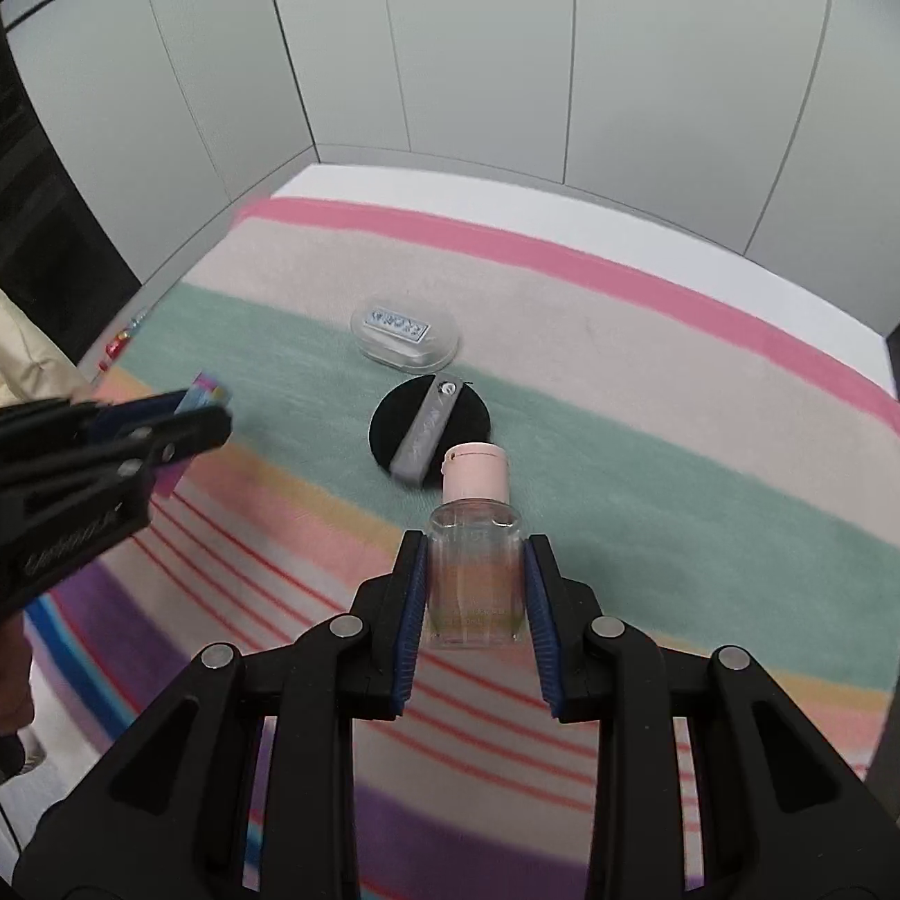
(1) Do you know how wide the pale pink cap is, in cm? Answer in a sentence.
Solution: That'd be about 1.9 cm.
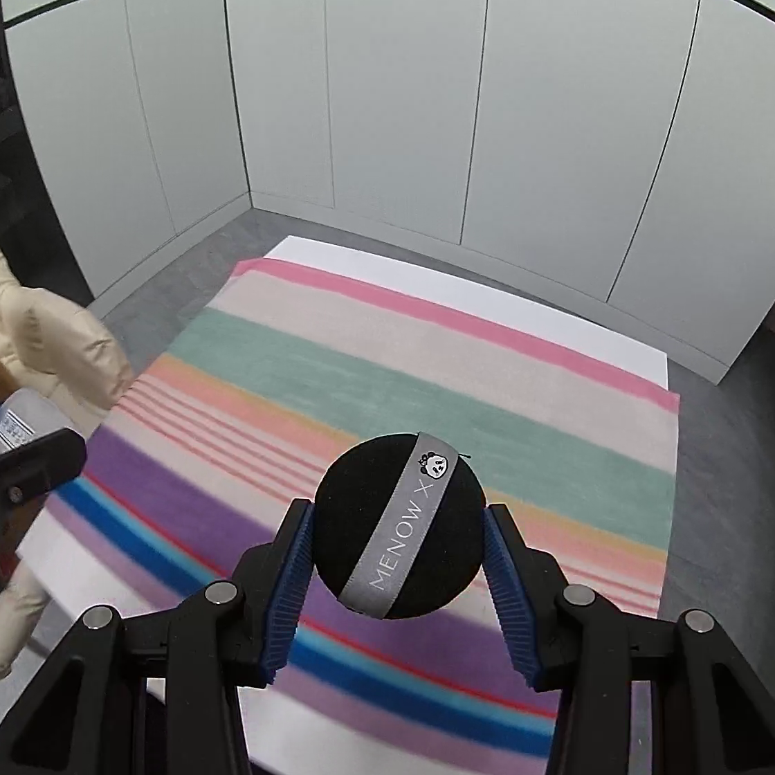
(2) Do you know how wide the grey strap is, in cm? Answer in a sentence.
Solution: That'd be about 1.2 cm.
